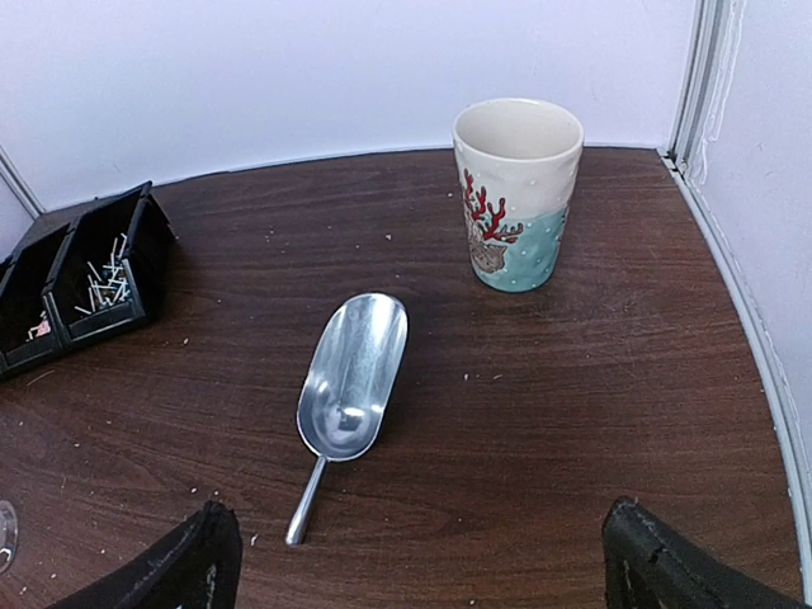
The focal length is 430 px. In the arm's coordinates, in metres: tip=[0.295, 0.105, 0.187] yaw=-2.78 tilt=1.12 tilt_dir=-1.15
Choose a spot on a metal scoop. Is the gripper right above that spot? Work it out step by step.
Metal scoop: pixel (359, 352)
Going straight down, the gripper lands at: (458, 577)
Gap right in the image ≈ -0.055 m
Gap up in the image ≈ 0.143 m
Image right, in the arm's axes = (cos(yaw), sin(yaw)) = (cos(-2.78), sin(-2.78)) = (-0.935, -0.354)
Image up, in the arm's axes = (-sin(yaw), cos(yaw)) = (0.354, -0.935)
Move = gap right × image right + gap up × image up = -0.055 × (-0.935, -0.354) + 0.143 × (0.354, -0.935) = (0.102, -0.114) m
Target = tip + move = (0.295, 0.105) + (0.102, -0.114) = (0.397, -0.009) m
Distance to move = √(0.102² + (-0.114)²) = 0.153 m
Lined up (within 0.02 m)? 0.153 ≥ 0.02, so no
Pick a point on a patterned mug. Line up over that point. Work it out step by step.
Patterned mug: pixel (517, 146)
Going straight down, the gripper lands at: (458, 577)
Gap right in the image ≈ 0.074 m
Gap up in the image ≈ 0.279 m
Image right, in the arm's axes = (cos(yaw), sin(yaw)) = (cos(-2.78), sin(-2.78)) = (-0.935, -0.354)
Image up, in the arm's axes = (-sin(yaw), cos(yaw)) = (0.354, -0.935)
Move = gap right × image right + gap up × image up = 0.074 × (-0.935, -0.354) + 0.279 × (0.354, -0.935) = (0.030, -0.287) m
Target = tip + move = (0.295, 0.105) + (0.030, -0.287) = (0.325, -0.182) m
Distance to move = √(0.030² + (-0.287)²) = 0.289 m
Lined up already (within 0.02 m)? 0.289 ≥ 0.02, so no
